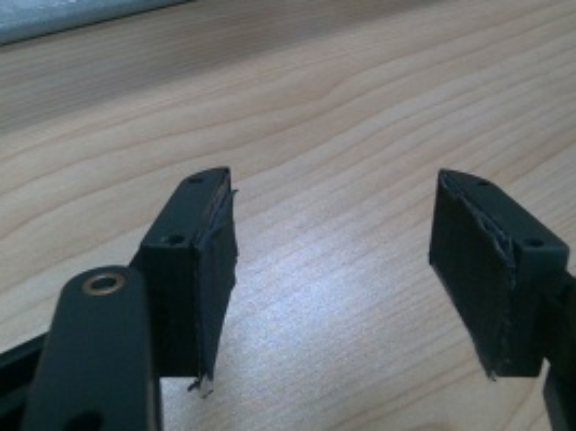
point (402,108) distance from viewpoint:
193 mm
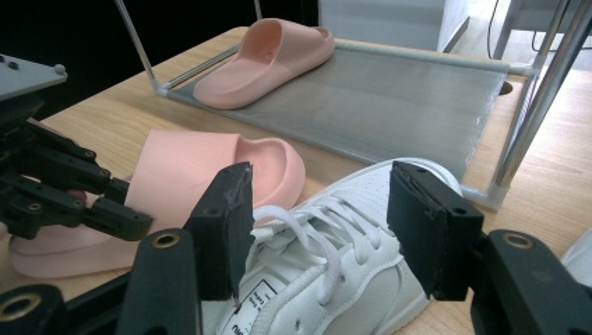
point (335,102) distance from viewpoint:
400 mm
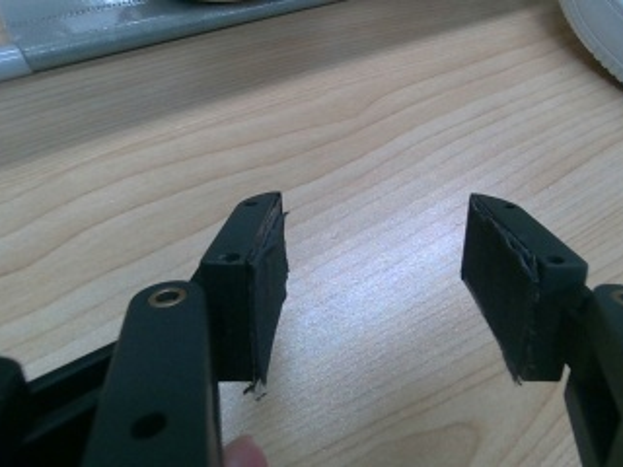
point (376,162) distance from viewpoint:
169 mm
